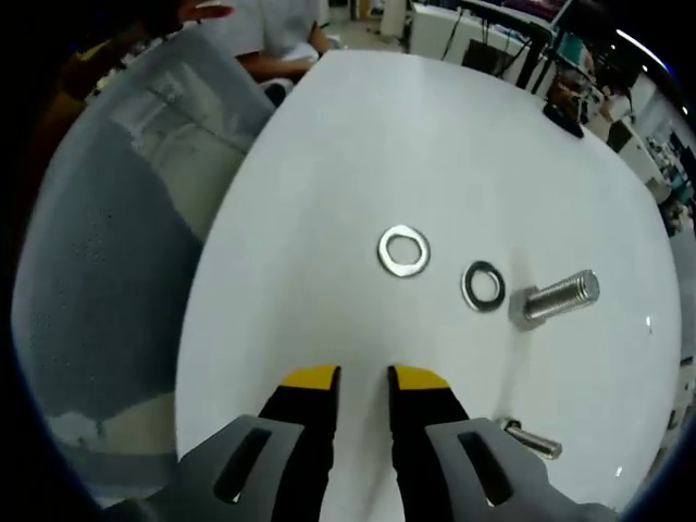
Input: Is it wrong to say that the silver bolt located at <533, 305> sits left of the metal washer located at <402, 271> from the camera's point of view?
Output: yes
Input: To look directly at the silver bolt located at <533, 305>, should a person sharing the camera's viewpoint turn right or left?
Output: right
